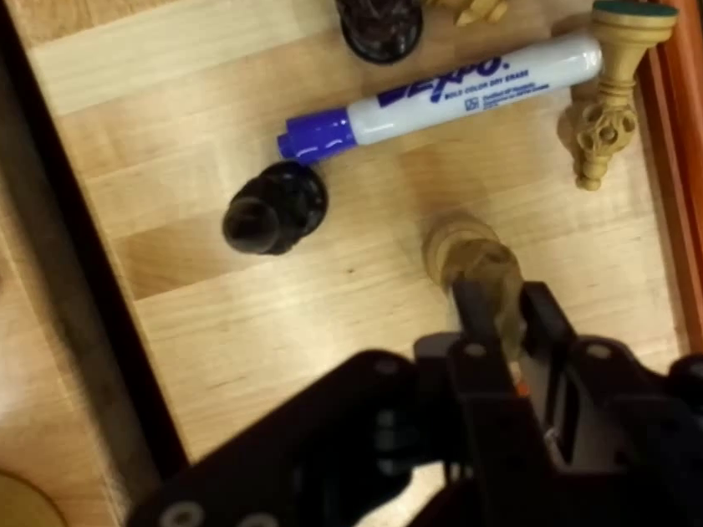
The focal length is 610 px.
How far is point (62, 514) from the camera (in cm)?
28.5
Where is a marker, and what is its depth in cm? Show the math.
Position in the image: (554, 63)
Opposite edges: (279, 149), (600, 50)
Apparent size = sqrt((600 - 279)^2 + (149 - 50)^2) = 336 px
Physical size: about 12.1 cm
Depth = focal length * physical size / apparent size = 610 * 12.1 / 336 = 22.0 cm
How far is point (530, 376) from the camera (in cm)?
15.5
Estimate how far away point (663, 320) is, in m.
0.258
